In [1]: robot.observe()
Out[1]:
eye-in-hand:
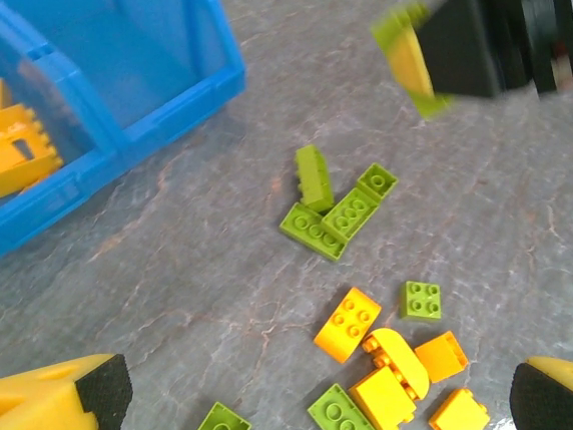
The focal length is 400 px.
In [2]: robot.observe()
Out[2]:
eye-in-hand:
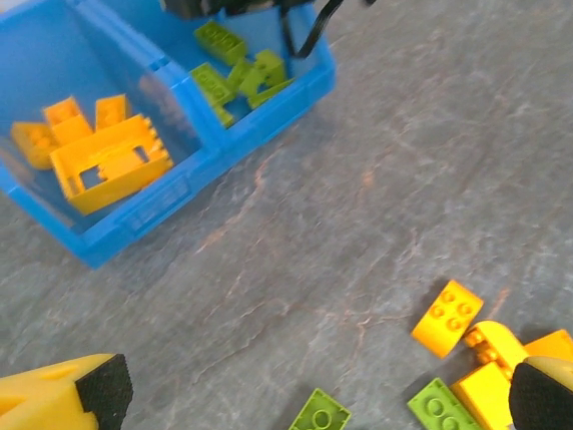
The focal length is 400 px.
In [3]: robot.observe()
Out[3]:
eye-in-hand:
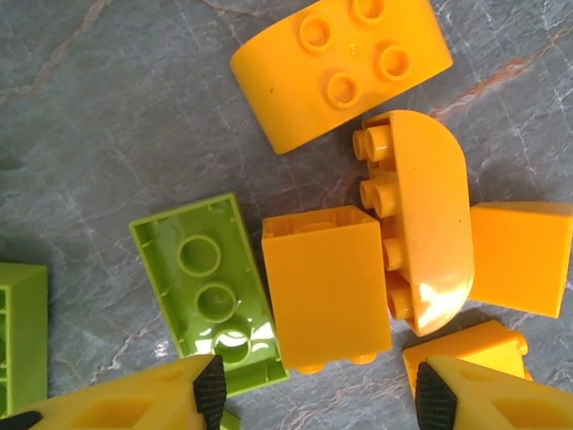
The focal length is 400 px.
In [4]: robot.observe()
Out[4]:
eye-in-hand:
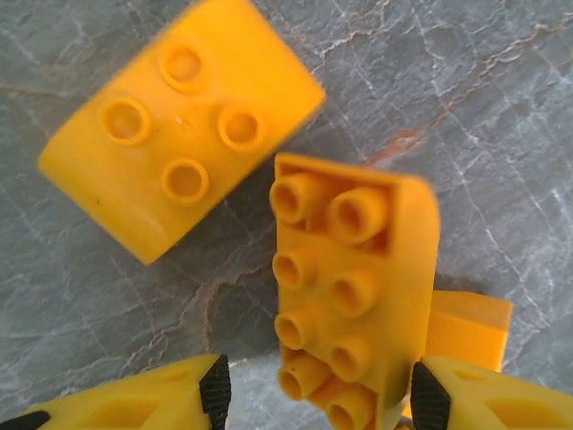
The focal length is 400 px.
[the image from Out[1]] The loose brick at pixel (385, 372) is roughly 3.5 cm across.
